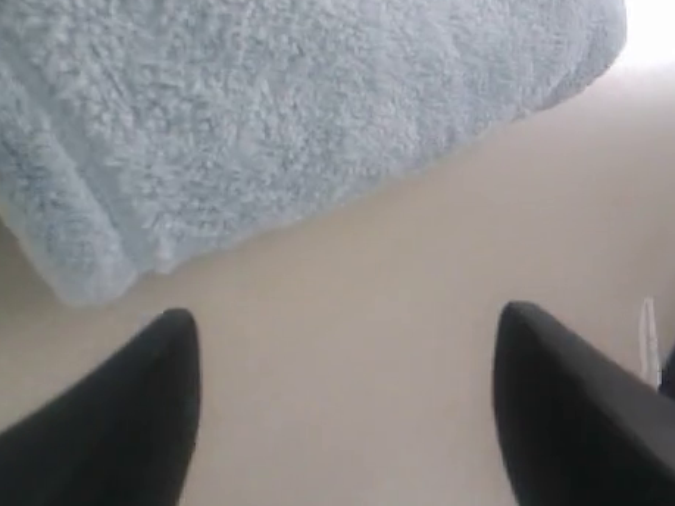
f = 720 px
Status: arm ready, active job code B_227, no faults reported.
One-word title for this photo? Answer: Towel
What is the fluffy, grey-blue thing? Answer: A towel
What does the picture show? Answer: A fluffy grey-blue towel lies on a plain beige surface, with two dark, blurry gripper fingers in the foreground.
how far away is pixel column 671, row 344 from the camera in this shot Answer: It's 49 cm away.
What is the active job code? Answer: B_227
